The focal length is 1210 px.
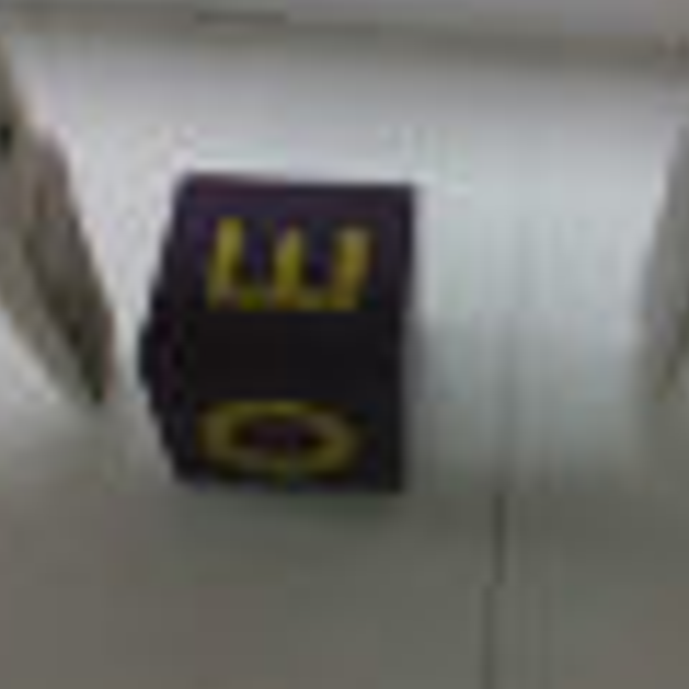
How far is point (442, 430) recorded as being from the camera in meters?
0.188

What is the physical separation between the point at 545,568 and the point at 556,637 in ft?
0.034

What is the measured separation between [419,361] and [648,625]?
0.055 metres

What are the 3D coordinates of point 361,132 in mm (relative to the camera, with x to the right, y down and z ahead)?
(3, -40, 224)

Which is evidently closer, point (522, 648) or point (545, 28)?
point (522, 648)

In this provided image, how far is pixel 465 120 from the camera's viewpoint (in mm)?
225

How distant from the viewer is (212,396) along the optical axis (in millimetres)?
160

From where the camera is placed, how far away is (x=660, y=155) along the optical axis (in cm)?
21.7

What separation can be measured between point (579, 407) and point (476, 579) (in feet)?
0.110

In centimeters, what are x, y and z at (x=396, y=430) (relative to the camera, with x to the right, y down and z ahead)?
(0.7, 1.2, 16.5)

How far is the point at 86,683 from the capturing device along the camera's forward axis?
0.555 feet

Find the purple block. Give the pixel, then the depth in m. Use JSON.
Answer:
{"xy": [281, 338], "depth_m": 0.155}

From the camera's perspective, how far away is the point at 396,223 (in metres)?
0.164

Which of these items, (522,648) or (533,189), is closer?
(522,648)

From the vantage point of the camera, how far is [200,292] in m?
0.158

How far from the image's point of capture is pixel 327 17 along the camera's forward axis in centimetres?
24.0

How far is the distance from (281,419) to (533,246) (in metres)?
0.066
